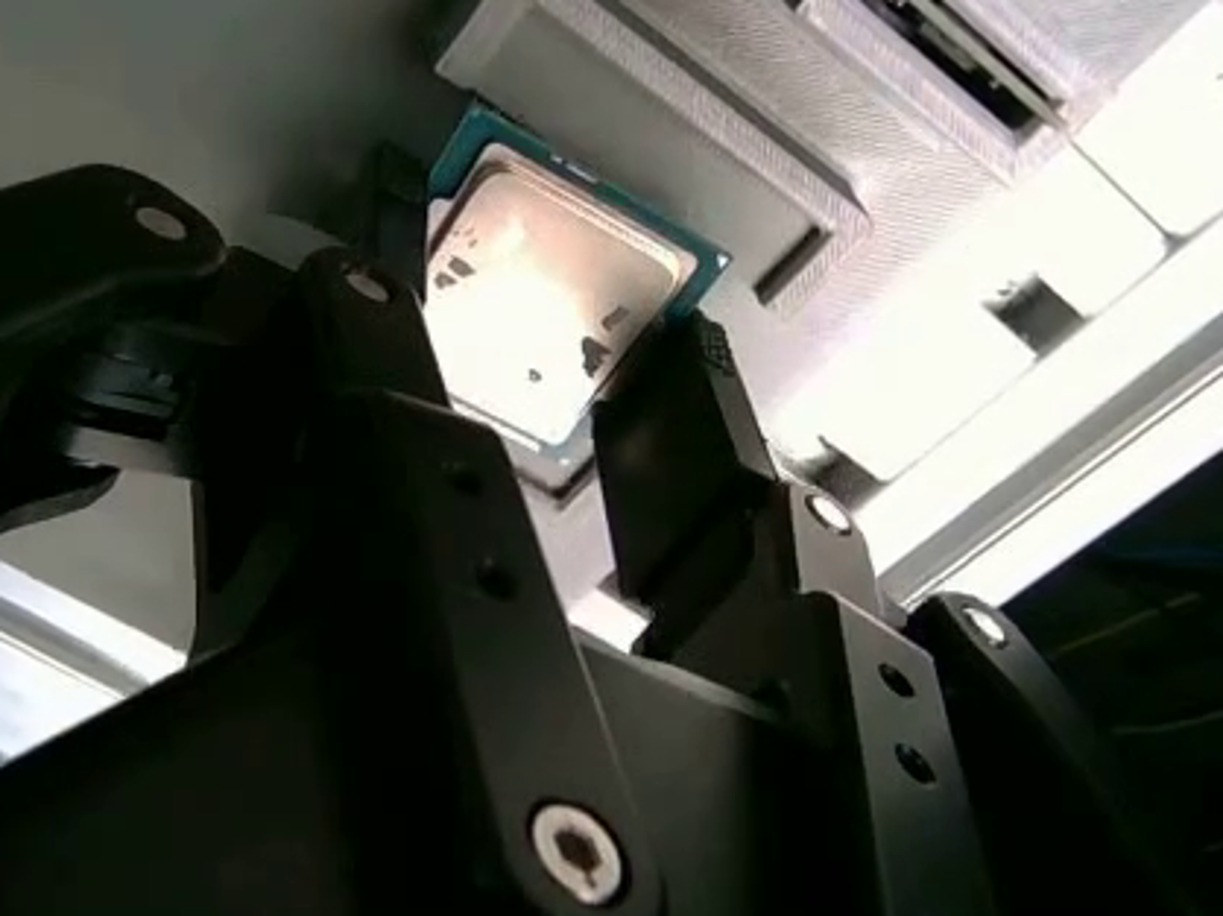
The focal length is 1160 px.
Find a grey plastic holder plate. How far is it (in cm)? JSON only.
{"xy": [560, 59], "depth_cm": 14.0}
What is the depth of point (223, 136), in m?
0.16
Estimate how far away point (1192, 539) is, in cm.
117.2
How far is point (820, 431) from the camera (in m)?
0.19
